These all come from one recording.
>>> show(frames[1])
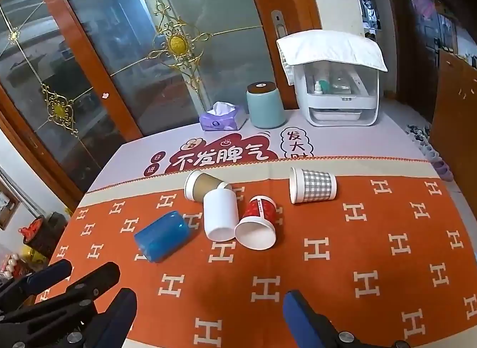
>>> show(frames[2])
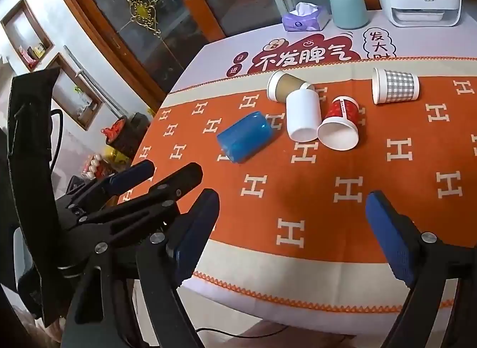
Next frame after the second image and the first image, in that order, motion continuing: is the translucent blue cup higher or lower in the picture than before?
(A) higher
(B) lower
B
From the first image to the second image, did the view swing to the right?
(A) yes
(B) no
B
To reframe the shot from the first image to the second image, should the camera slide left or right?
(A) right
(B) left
B
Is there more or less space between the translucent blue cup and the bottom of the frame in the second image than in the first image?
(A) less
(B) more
B
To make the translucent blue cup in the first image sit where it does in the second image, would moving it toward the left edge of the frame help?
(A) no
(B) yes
A
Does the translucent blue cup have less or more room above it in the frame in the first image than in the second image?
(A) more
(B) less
A
